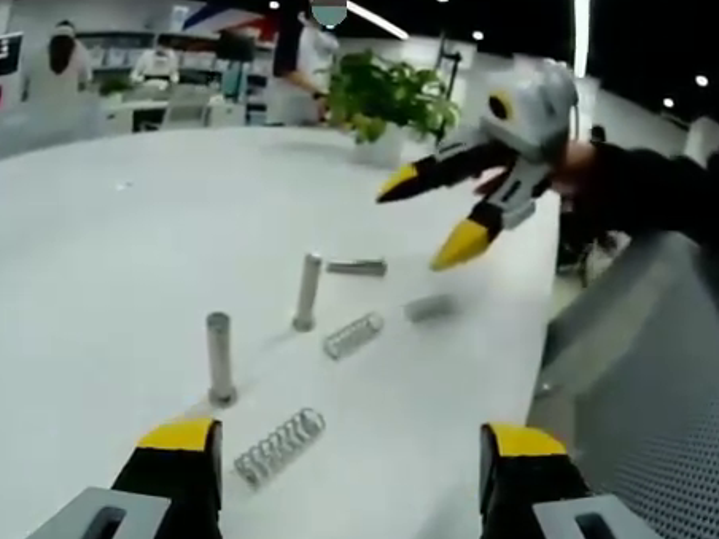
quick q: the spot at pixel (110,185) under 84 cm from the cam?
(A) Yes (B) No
A
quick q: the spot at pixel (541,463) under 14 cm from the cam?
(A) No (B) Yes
B
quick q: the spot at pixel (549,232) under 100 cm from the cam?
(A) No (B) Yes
B
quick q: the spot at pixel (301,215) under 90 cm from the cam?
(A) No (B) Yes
B
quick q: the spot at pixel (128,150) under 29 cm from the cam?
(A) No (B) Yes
A
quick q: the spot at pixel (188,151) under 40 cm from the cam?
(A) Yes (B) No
B
